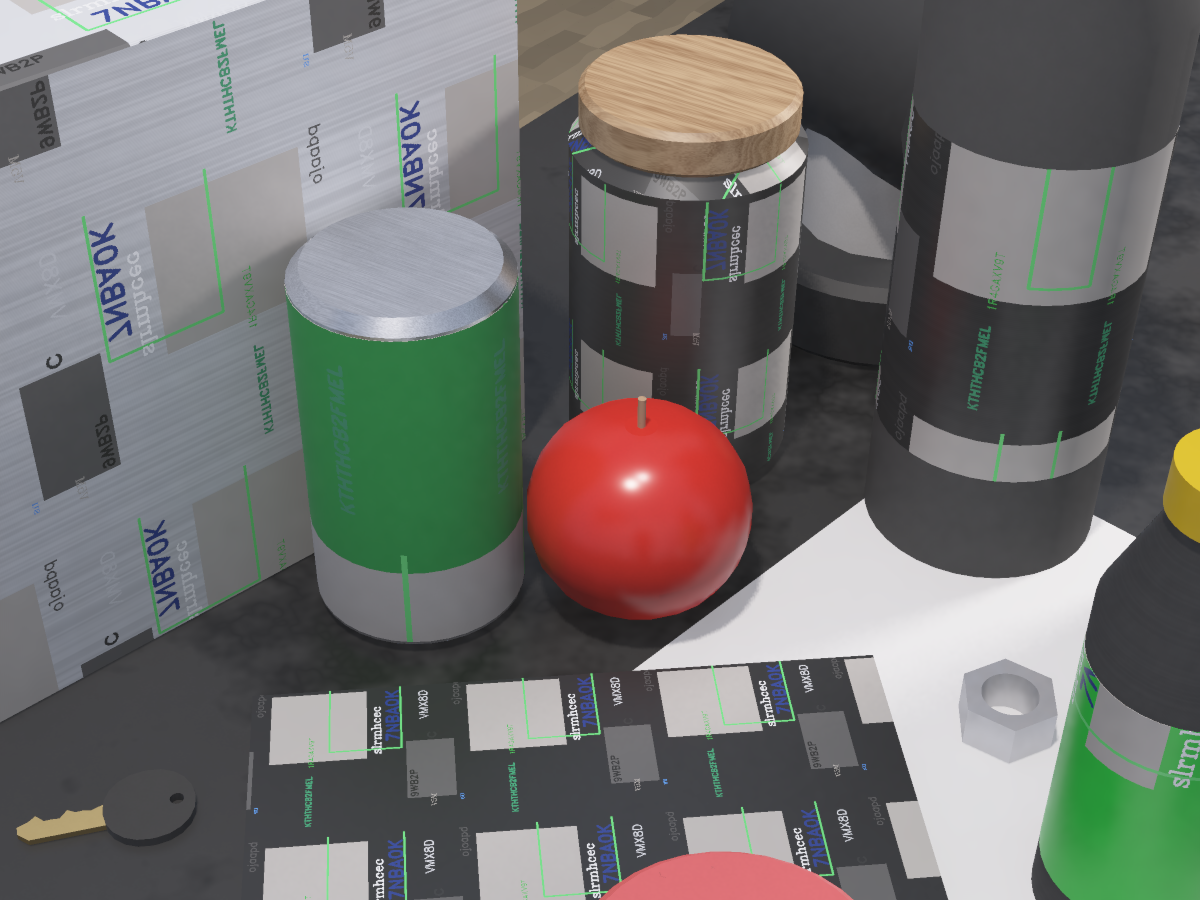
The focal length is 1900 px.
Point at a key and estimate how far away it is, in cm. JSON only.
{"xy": [127, 812], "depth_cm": 53.0}
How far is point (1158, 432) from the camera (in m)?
0.677
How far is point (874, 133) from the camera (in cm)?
64.8
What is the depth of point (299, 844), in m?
0.505
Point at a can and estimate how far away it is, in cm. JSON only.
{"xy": [410, 421], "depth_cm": 52.9}
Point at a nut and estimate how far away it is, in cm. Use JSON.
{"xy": [1012, 694], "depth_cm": 56.3}
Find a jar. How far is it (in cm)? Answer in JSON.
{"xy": [687, 233], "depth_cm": 57.7}
